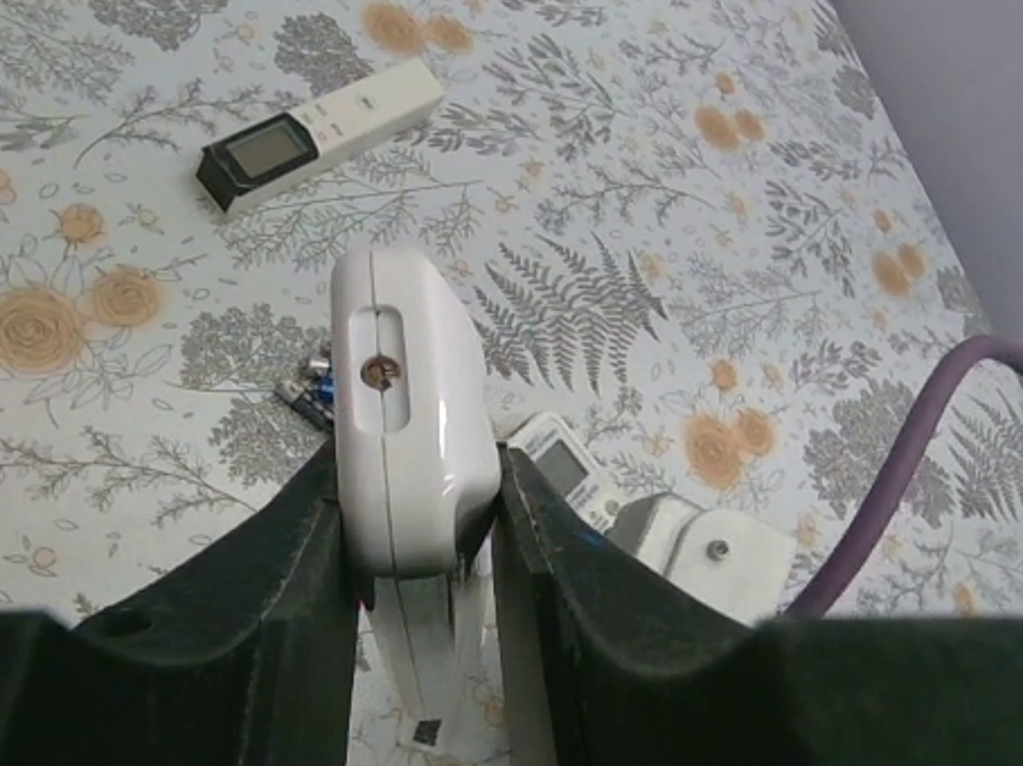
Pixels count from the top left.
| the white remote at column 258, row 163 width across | 3 centimetres |
